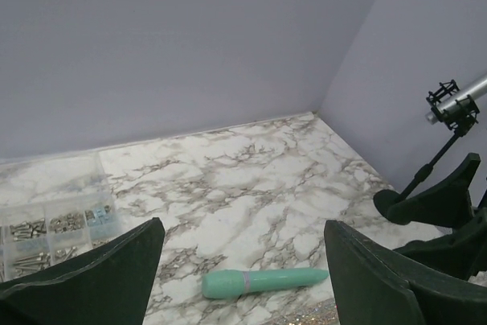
[request] The teal microphone within 240 millimetres of the fingers' ends?
1. No
2. Yes
[reply] 1.
